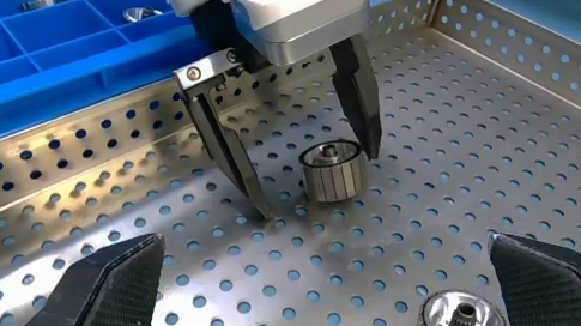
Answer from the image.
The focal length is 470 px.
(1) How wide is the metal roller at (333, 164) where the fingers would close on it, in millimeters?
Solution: My estimate is 33 millimeters.
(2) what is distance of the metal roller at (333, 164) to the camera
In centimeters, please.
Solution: It's 24.6 centimeters away.
